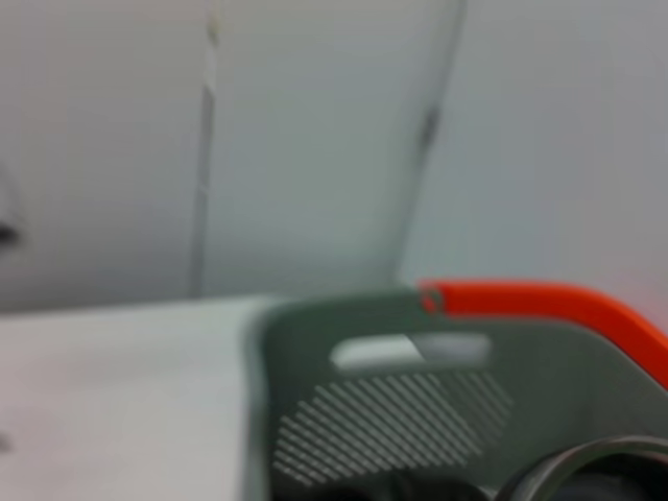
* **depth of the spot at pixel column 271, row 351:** 0.36 meters
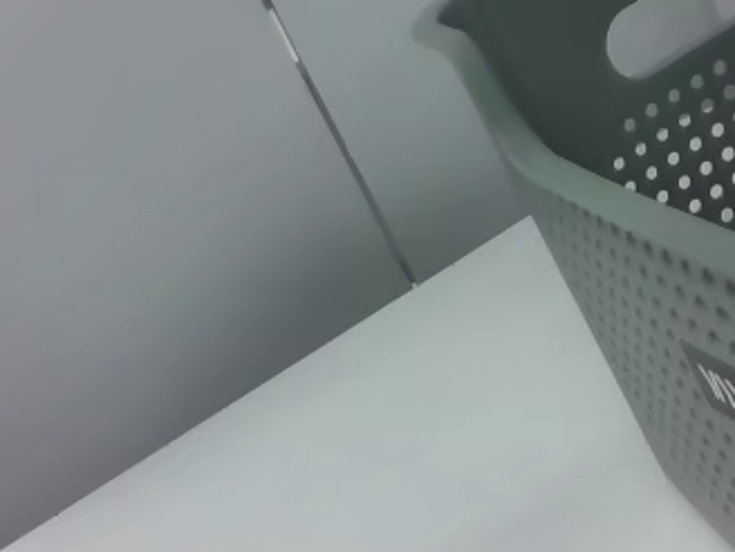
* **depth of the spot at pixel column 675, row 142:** 0.49 meters
